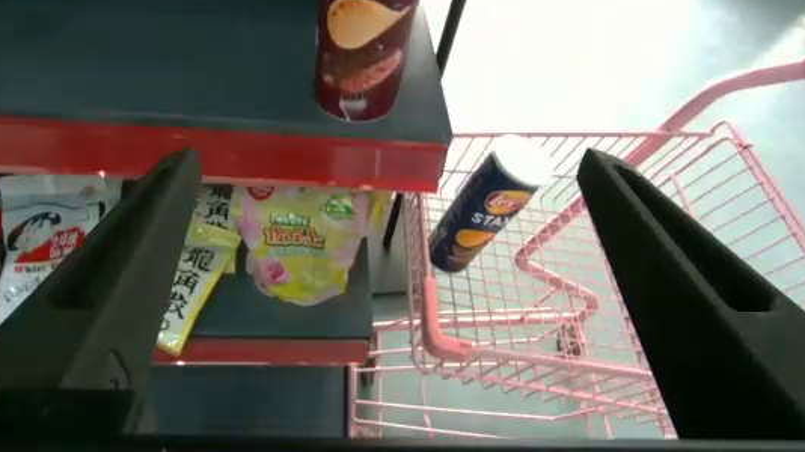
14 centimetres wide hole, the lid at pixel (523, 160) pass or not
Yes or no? yes
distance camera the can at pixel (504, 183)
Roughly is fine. approx. 52 centimetres
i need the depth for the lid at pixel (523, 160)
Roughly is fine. approx. 52 centimetres
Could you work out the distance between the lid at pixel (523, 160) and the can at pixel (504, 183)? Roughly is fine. approx. 3 centimetres
